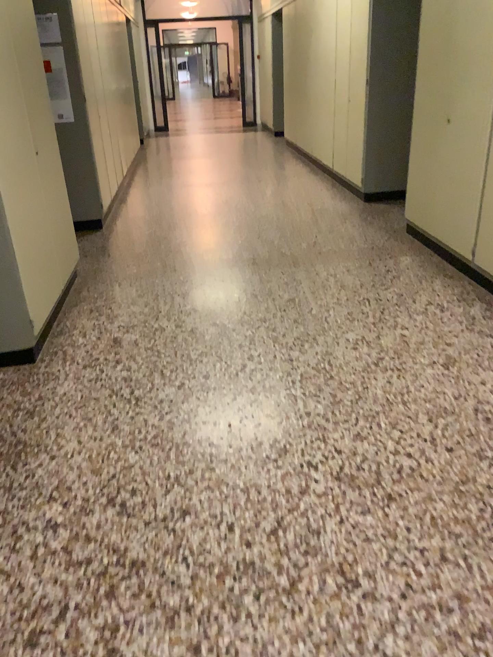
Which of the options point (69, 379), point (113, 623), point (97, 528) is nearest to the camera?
point (113, 623)

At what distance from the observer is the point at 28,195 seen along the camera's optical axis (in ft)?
8.97

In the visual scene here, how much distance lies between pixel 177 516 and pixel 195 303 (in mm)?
1816

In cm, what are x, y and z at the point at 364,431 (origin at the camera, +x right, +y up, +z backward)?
(48, -45, -222)

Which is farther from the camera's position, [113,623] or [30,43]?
[30,43]

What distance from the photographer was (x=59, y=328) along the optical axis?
10.5ft

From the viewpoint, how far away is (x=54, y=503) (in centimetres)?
191

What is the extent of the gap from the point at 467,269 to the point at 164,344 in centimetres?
208

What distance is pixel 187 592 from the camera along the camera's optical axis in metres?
1.56

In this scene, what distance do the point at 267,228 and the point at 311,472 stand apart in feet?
10.5

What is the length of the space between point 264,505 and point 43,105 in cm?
236

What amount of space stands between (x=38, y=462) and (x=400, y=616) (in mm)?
1404

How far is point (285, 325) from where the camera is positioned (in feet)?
10.3

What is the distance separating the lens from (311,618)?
1480 mm

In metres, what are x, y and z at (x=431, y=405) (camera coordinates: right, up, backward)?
(0.81, -0.36, -2.36)

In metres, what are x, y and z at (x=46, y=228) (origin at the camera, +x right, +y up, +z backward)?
(-1.11, 0.52, -3.04)

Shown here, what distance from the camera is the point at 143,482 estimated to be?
1979 mm

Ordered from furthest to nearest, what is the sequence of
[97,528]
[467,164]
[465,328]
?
[467,164], [465,328], [97,528]

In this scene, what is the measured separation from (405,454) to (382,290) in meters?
1.66

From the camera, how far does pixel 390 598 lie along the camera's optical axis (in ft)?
5.01

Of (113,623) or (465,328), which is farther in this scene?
(465,328)

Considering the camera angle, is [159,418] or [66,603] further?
[159,418]

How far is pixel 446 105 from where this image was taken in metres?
3.63
